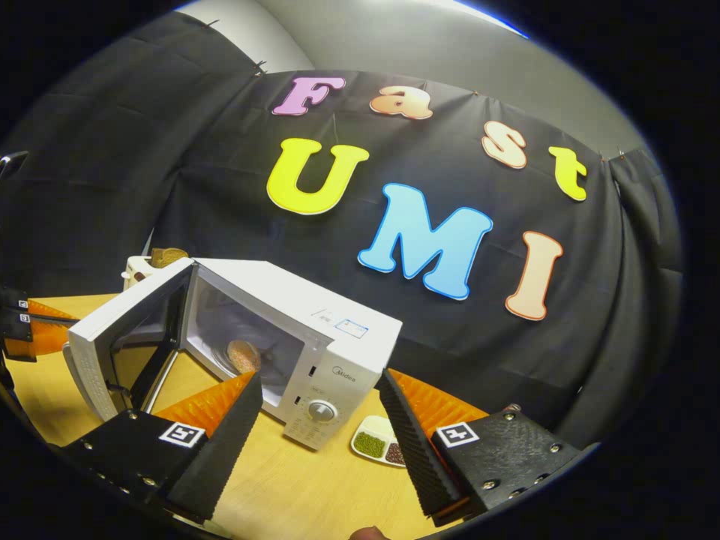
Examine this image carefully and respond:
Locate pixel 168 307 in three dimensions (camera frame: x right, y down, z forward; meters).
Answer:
(-0.376, 0.084, 0.360)

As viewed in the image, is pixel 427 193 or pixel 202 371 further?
pixel 427 193

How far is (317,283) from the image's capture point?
73.6 centimetres

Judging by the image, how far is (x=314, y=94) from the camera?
0.796 meters

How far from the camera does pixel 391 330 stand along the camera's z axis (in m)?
0.421

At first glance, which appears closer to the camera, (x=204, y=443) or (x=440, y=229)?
(x=204, y=443)

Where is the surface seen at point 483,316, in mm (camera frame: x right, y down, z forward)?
(355, 143, 609)

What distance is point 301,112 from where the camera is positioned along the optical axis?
2.622 ft

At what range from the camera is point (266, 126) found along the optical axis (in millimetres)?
826

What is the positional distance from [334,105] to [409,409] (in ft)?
3.520

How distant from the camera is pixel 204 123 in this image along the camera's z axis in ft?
2.520

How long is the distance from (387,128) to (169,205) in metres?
0.988

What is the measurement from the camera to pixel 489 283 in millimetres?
612

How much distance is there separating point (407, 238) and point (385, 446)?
58.9cm

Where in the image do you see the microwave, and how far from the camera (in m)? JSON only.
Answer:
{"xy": [298, 322], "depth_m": 0.302}

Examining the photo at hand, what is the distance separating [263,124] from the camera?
2.686 ft

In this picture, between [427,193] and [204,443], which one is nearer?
[204,443]

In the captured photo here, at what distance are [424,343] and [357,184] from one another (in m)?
0.578
